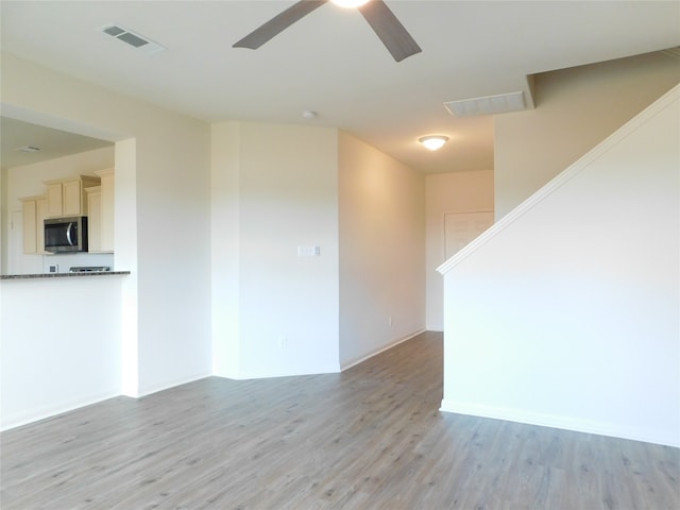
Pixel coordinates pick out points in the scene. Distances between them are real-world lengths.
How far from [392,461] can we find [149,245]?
286cm

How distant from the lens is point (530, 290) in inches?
127

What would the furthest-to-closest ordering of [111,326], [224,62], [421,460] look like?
1. [111,326]
2. [224,62]
3. [421,460]

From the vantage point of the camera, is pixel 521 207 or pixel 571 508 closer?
pixel 571 508

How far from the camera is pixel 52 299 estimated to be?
3.44 m

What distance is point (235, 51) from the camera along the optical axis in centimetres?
294

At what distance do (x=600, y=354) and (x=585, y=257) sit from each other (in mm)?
695

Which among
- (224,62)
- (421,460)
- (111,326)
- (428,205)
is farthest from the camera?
(428,205)

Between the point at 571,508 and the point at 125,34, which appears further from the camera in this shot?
the point at 125,34

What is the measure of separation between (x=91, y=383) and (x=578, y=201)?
424 centimetres

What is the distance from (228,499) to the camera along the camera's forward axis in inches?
87.0

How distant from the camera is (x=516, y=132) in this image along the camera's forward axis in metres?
4.25

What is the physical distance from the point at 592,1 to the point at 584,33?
39 centimetres

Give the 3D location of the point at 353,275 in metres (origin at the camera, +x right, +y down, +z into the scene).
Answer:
(0.16, 0.25, 5.04)

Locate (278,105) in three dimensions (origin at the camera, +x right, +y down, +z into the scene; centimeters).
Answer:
(-58, -142, 401)

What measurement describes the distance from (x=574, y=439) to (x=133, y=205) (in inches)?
158

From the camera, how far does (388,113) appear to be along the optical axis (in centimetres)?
425

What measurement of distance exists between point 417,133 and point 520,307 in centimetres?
253

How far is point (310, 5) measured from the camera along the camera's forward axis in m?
1.90

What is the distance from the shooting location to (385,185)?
5930mm

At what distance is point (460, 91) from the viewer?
12.2 feet

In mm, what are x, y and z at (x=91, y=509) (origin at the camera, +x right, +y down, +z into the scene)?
(-1254, 1286, 2129)
